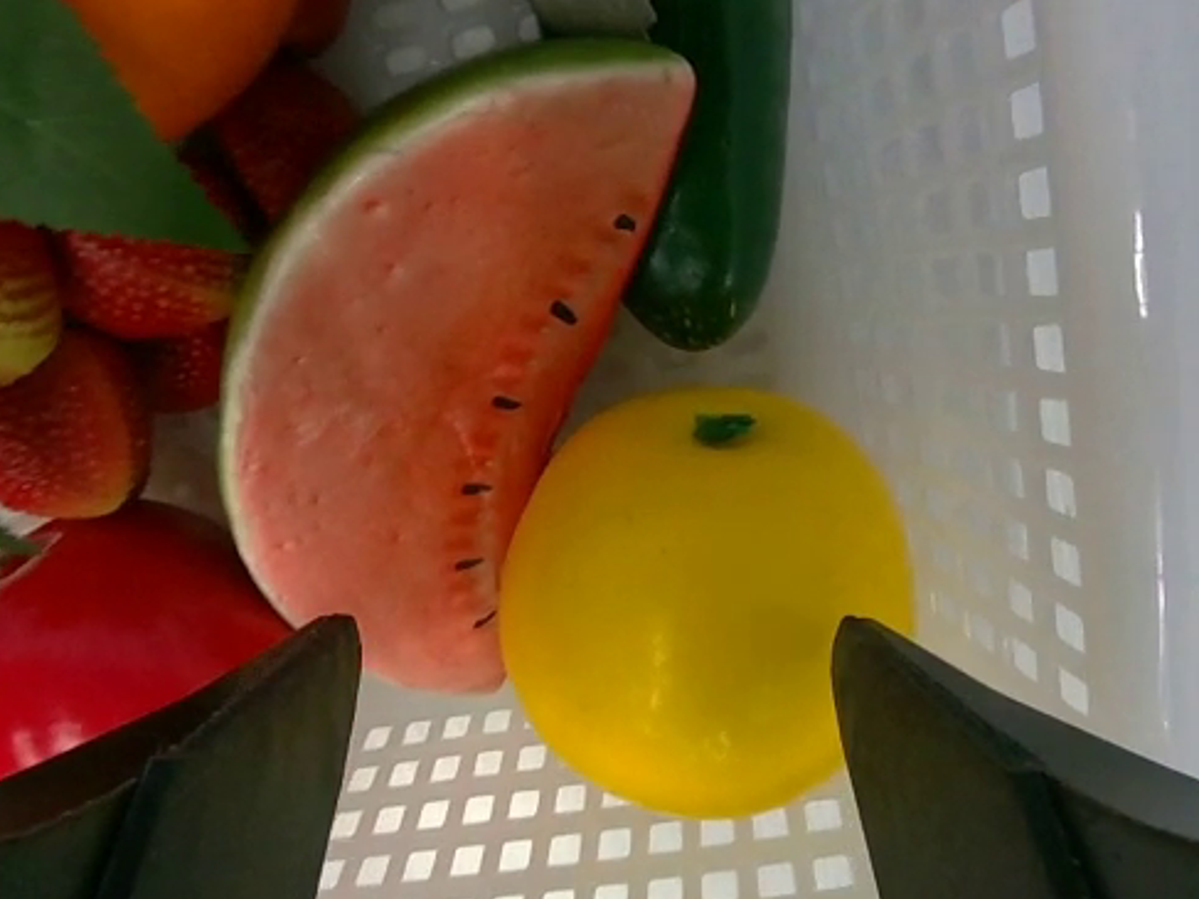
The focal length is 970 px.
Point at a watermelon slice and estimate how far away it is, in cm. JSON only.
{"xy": [427, 309], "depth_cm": 16.3}
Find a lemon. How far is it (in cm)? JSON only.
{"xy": [700, 540], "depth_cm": 15.5}
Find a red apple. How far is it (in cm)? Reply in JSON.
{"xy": [55, 646], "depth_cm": 17.7}
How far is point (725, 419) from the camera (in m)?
0.167
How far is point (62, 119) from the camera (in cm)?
11.7
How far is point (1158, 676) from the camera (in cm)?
12.2
